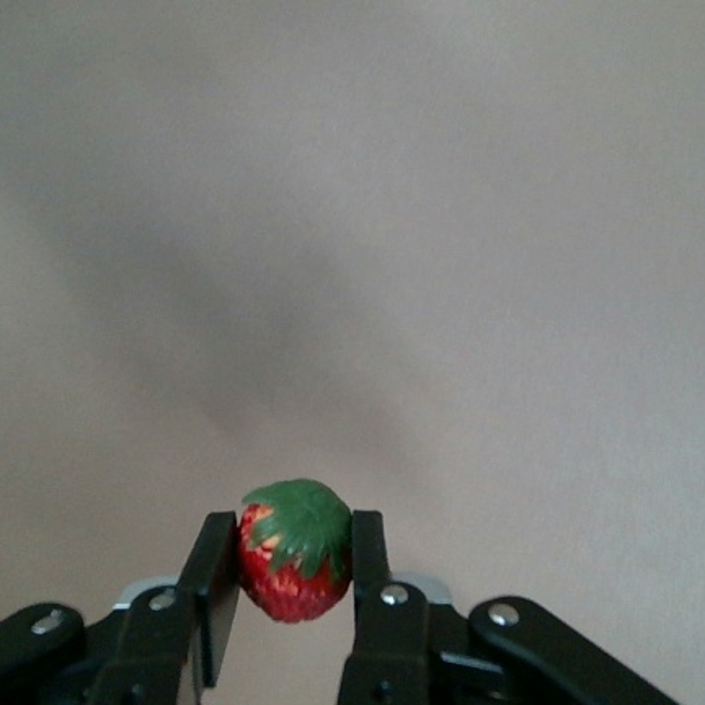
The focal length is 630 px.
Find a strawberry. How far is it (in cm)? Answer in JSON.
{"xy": [296, 571], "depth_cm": 14.0}
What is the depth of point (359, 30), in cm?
26.4
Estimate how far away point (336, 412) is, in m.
0.251
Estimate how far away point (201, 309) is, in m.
0.265
